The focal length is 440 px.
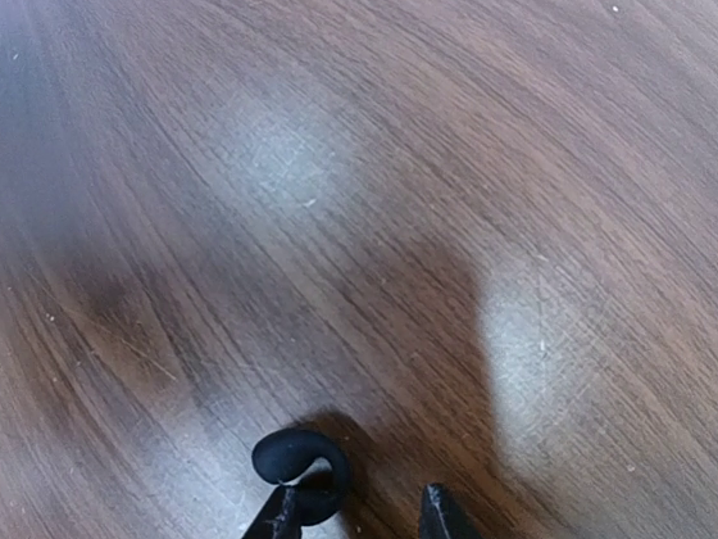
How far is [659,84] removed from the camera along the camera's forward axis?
0.338 ft

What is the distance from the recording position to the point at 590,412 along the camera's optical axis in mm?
94

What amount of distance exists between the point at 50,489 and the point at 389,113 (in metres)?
0.18

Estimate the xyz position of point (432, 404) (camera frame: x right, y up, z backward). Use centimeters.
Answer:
(1.8, -3.3, -10.3)

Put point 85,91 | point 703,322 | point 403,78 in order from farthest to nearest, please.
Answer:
point 85,91 > point 403,78 > point 703,322

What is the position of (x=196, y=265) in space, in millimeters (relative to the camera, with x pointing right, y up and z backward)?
(-48, 1, -124)

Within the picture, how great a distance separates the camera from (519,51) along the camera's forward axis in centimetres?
11.4

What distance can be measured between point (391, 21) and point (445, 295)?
8.9cm

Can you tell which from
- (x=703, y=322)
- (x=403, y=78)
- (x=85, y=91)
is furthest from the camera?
(x=85, y=91)

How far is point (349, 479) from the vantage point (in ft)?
0.33

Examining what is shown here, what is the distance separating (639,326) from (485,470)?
0.05 m

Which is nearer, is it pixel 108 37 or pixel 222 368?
pixel 222 368

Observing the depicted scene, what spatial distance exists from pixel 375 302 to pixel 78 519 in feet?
0.45

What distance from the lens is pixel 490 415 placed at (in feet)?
0.33

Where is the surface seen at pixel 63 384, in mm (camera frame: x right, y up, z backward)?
(-107, -42, -129)

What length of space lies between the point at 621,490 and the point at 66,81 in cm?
26.1

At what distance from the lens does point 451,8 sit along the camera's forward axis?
0.12m

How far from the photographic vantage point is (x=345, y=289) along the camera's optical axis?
11.3 centimetres

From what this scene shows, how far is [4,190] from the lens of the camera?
15.7cm

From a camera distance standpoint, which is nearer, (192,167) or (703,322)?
(703,322)

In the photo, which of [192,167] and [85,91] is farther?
[85,91]

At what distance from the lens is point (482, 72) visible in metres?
0.12

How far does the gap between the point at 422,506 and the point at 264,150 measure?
107mm
